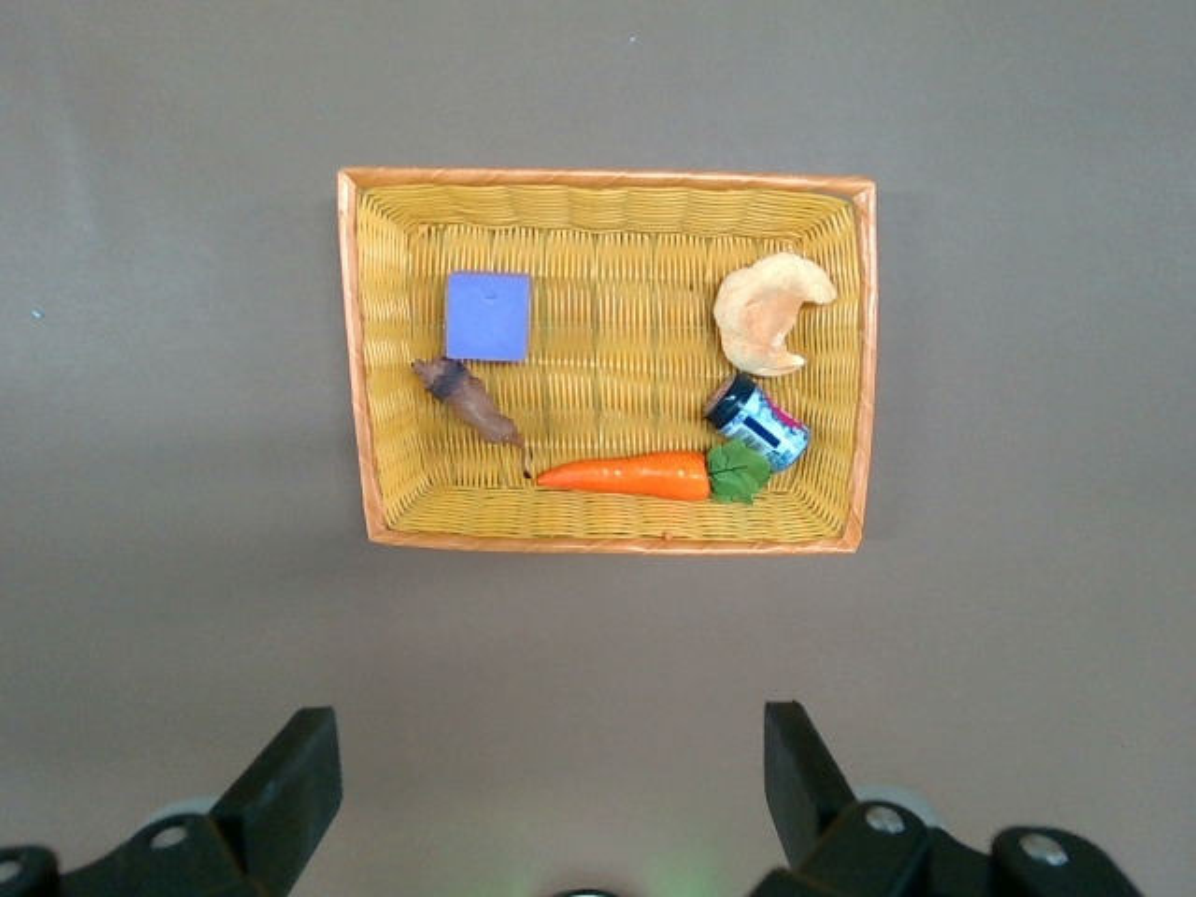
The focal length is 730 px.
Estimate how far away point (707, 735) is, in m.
0.67
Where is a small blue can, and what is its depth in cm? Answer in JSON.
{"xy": [740, 412], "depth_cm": 56.8}
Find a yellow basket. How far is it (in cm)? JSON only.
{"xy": [628, 253], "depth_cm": 58.7}
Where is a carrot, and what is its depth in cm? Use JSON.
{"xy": [666, 475], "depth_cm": 59.3}
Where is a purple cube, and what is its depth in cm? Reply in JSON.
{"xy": [488, 316], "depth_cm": 53.7}
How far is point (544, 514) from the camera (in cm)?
59.3
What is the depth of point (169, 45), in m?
0.56
